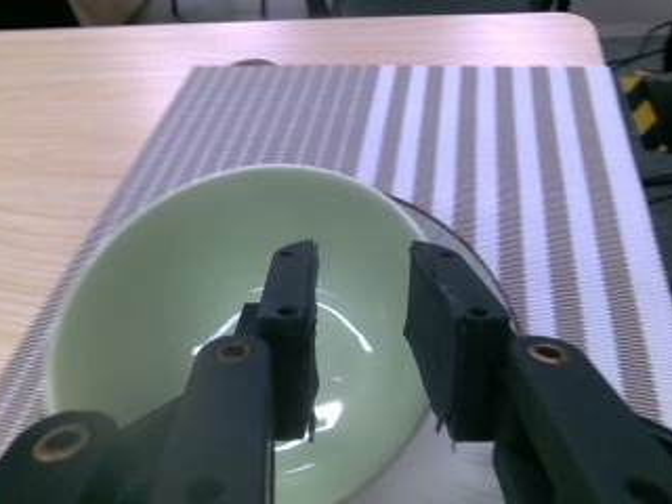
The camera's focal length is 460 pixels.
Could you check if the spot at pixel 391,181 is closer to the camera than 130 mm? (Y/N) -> N.
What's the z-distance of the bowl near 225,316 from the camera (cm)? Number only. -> 19.5
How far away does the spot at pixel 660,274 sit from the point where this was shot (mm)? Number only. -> 208
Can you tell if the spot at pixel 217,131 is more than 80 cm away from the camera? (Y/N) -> N.
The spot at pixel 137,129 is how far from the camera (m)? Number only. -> 0.324
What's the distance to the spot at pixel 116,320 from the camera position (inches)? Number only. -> 6.3
